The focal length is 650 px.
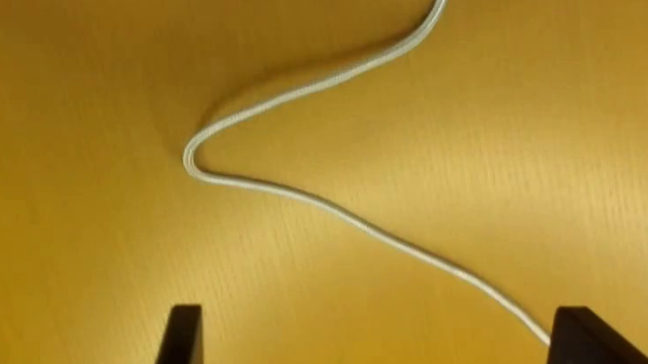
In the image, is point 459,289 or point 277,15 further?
point 459,289

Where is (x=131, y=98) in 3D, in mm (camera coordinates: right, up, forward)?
(-132, 57, 439)

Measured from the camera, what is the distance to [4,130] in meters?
0.440

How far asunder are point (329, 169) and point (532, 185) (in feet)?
0.448

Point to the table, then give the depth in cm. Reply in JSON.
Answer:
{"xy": [58, 254], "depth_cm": 45.7}

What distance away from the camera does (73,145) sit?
44.4cm

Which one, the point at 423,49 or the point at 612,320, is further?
the point at 612,320

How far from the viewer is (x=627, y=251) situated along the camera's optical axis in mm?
466

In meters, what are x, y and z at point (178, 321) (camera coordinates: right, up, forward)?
(-0.032, -0.031, 0.139)

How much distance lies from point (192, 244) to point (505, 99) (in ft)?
0.764

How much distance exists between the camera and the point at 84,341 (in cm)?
47.0

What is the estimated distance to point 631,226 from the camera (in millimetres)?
464

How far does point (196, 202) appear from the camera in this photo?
17.85 inches

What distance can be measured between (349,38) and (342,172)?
88 millimetres

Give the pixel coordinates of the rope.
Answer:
(363,224)

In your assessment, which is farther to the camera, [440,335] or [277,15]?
[440,335]

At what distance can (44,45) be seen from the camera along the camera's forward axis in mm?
432

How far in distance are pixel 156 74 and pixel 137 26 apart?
33mm

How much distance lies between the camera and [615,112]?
450 millimetres
